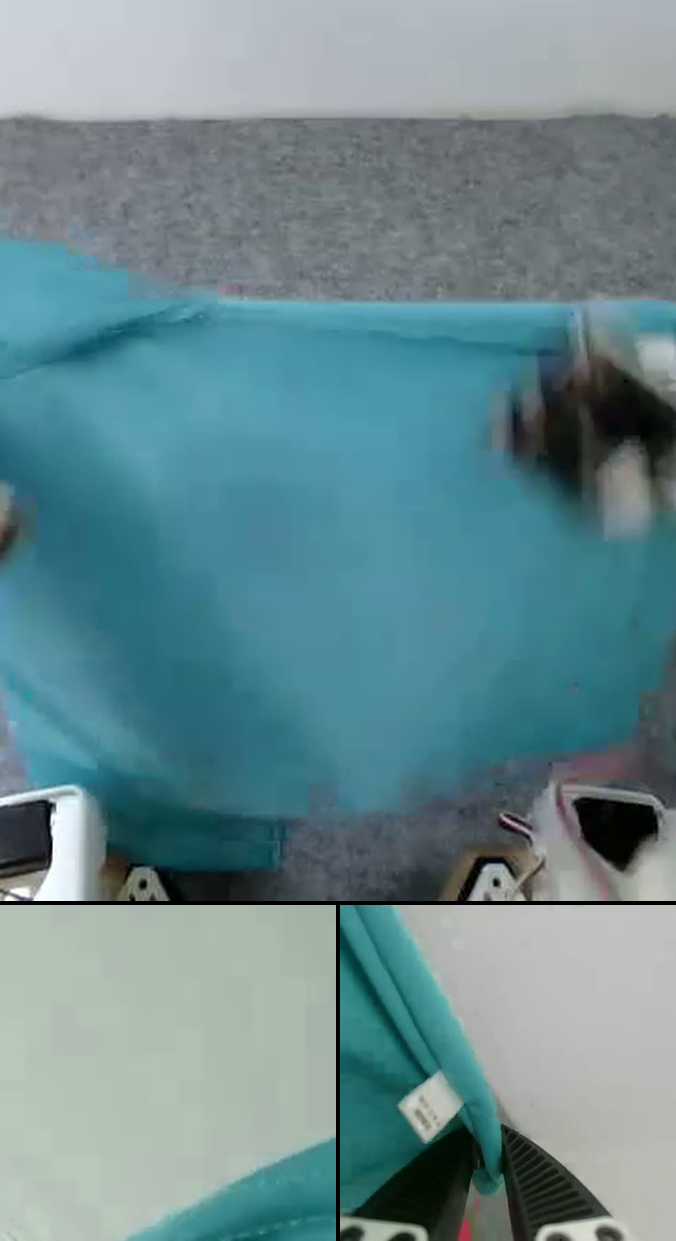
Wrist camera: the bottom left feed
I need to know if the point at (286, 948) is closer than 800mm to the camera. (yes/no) Yes
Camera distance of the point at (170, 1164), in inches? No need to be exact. 22in
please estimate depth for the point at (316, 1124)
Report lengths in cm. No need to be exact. 52cm
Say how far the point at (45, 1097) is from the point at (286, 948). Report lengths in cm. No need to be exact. 22cm
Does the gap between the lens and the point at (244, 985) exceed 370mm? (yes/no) Yes
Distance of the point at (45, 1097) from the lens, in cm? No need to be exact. 59cm
